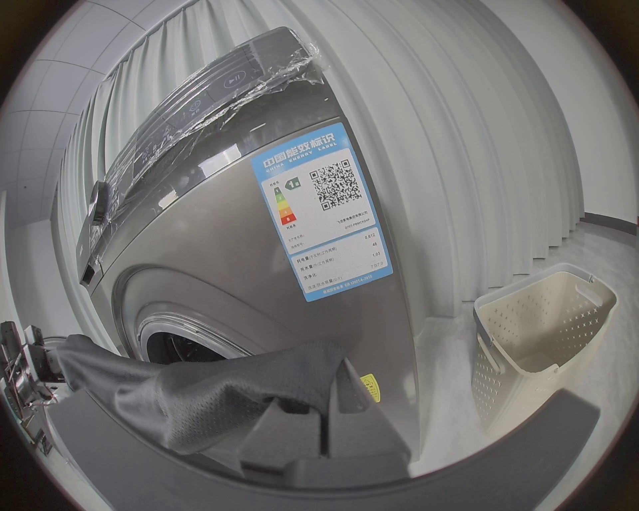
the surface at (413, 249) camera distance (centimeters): 68.7
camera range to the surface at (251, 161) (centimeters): 11.2
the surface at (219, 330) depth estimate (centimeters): 16.3
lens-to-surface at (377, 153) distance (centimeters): 60.7
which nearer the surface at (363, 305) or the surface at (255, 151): surface at (255, 151)
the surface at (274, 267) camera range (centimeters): 13.1
